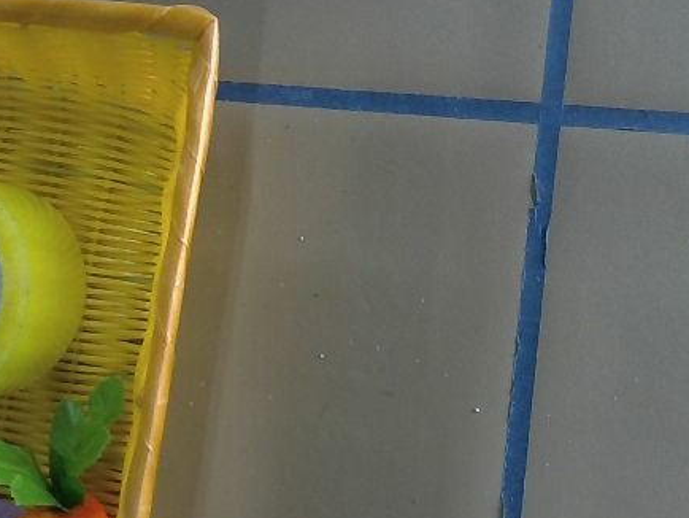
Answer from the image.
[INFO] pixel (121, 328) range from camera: 14.8 in
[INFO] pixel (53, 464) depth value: 13.8 in
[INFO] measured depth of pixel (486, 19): 13.6 in
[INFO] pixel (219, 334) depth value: 14.5 in
